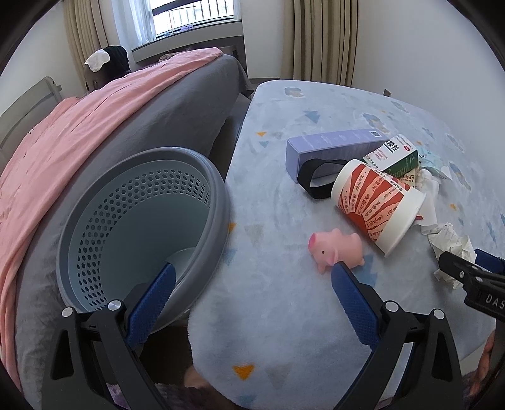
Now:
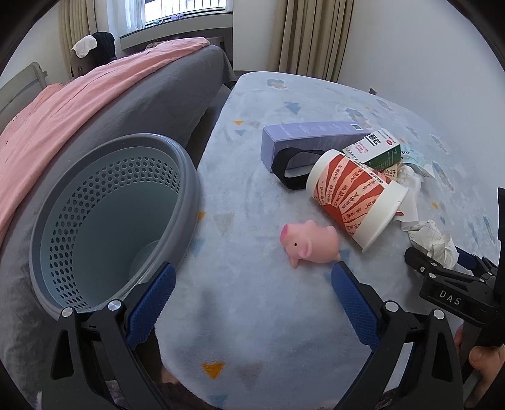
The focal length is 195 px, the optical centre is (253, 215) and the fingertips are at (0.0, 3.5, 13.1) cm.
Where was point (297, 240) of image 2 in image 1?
[325, 248]
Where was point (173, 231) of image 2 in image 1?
[207, 242]
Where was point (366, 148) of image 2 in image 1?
[385, 155]
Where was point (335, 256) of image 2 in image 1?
[359, 262]
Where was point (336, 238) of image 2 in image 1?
[360, 245]
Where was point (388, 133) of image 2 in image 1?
[405, 139]
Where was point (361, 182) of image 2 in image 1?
[382, 190]
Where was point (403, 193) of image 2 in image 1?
[422, 199]
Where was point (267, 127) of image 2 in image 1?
[291, 139]
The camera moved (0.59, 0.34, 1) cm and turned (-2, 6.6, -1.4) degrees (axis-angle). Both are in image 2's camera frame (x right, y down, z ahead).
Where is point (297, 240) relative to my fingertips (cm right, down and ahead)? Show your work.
In image 1: (325, 248)
Lens distortion: small
Without the rotation = (325, 248) rotated by (2, -6.6, 1.4) degrees = (299, 241)
Disparity in x = 299 - 297 = 2 px, too small to triangulate
Estimated depth ≈ 14.0 cm
Right of the camera = (x - centre x) * depth / focal length = (297 - 253) * 14.0 / 195 = 3.2 cm
Down from the camera = (y - centre y) * depth / focal length = (240 - 215) * 14.0 / 195 = 1.8 cm
From the fingertips = (right, down, depth) - fingertips = (3.2, 1.8, 14.0) - (0.0, 3.5, 13.1) = (3.2, -1.7, 0.9) cm
If I closed now, would that point be between the fingertips? maybe
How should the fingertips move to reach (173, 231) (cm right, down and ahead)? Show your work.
In image 1: (207, 242)
Lens distortion: small
Without the rotation = (207, 242) rotated by (2, -6.6, 1.4) degrees = (182, 234)
Disparity in x = 182 - 173 = 9 px, too small to triangulate
Estimated depth ≈ 14.6 cm
Right of the camera ≈ -6.4 cm
Down from the camera ≈ 1.3 cm
From the fingertips = (right, down, depth) - fingertips = (-6.4, 1.3, 14.6) - (0.0, 3.5, 13.1) = (-6.4, -2.2, 1.5) cm
If I closed now, would that point be between the fingertips? no
